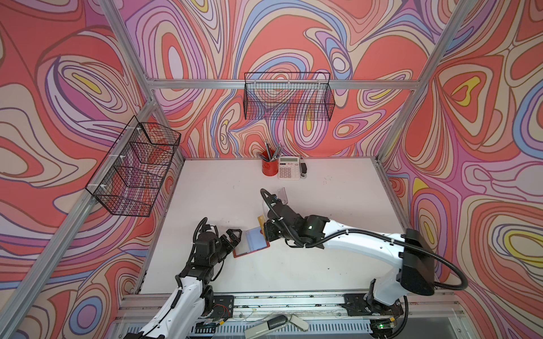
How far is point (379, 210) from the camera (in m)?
1.021
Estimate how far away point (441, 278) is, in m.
0.846
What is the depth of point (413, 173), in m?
0.989
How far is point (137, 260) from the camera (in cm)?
85.9
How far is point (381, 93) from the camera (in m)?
0.989
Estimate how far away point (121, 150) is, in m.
0.730
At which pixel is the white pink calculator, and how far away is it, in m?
(289, 167), 1.176 m
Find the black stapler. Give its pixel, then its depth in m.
(303, 168), 1.129 m
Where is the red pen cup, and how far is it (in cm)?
(269, 168), 111.0 cm
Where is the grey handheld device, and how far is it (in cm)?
(293, 319), 69.9 cm
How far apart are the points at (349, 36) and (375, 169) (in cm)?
70.7
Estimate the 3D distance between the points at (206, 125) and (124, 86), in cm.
38.4
